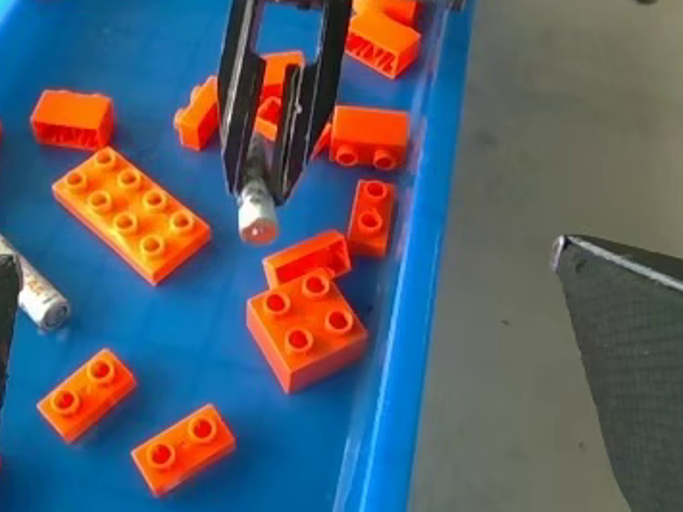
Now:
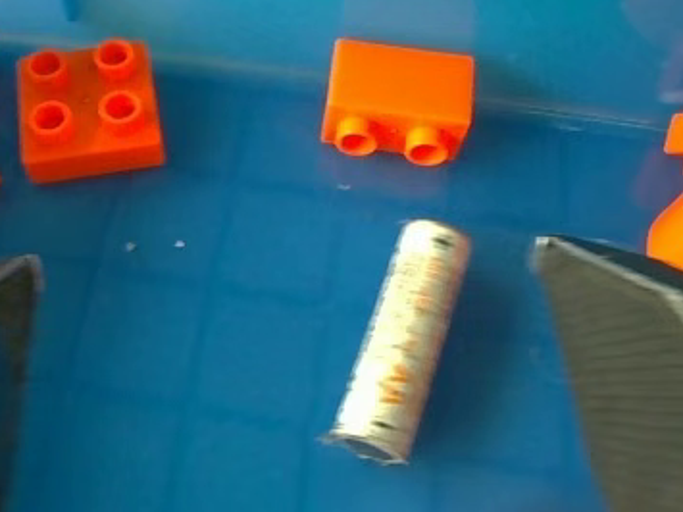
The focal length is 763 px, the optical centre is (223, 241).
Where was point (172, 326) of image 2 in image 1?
[150, 18]
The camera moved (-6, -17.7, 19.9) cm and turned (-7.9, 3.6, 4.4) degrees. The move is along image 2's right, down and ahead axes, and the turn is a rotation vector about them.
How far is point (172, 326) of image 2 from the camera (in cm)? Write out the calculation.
In image 1: (150, 18)
Lens distortion: small
Without the rotation = (150, 18) rotated by (7.9, -3.6, -4.4) degrees = (74, -96)
Shift in y = -96 - 326 = -422 px
Pixels from centre = -96 - 241 = -337 px
Depth = (focal length · move down - pixels from centre · move ahead) / shift = (763 · (-17.7) - (-337) · 19.9) / (-422) = (-13505.1 - (-6706.3)) / (-422) = -6798.8 / (-422) = 16.1 cm
